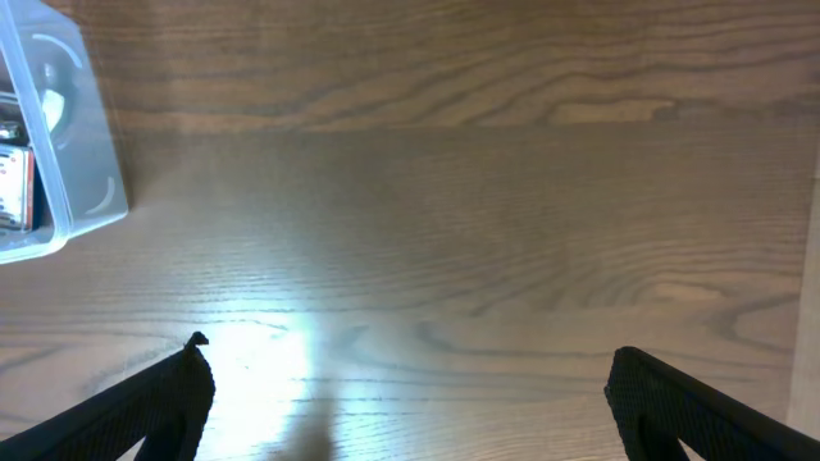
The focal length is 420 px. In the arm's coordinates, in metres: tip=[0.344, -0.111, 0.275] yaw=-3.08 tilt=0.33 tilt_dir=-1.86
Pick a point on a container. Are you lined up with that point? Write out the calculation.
Container: at (74, 200)
Where the gripper would land: (370, 228)
Offset right in the image ~ -0.202 m
Offset up in the image ~ 0.029 m
Image right, in the arm's axes = (cos(yaw), sin(yaw)) = (cos(-3.08), sin(-3.08)) = (-0.998, -0.062)
Image up, in the arm's axes = (-sin(yaw), cos(yaw)) = (0.062, -0.998)
Move = offset right * image right + offset up * image up = -0.202 * (-0.998, -0.062) + 0.029 * (0.062, -0.998) = (0.203, -0.016) m
Target = tip + move = (0.344, -0.111) + (0.203, -0.016) = (0.547, -0.127) m
Length of the move = sqrt(0.203**2 + (-0.016)**2) = 0.204 m
Lined up (within 0.02 m)? 0.204 >= 0.02, so no
